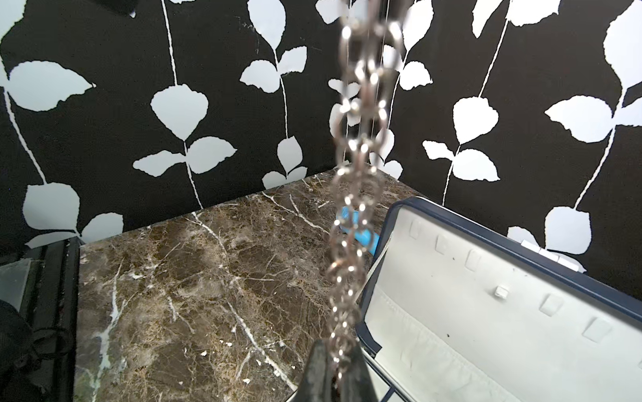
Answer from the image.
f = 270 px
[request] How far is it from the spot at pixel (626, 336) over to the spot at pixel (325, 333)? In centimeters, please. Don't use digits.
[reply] thirty centimetres
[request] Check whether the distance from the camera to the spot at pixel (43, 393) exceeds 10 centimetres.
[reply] yes
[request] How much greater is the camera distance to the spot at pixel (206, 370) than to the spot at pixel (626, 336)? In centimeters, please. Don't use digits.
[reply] eighteen centimetres
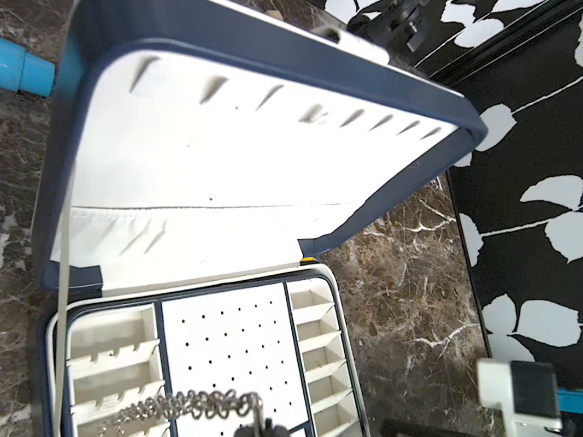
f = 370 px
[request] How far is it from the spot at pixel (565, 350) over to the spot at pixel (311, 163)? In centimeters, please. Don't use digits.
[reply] sixty-five centimetres
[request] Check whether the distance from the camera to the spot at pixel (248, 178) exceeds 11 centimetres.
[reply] yes
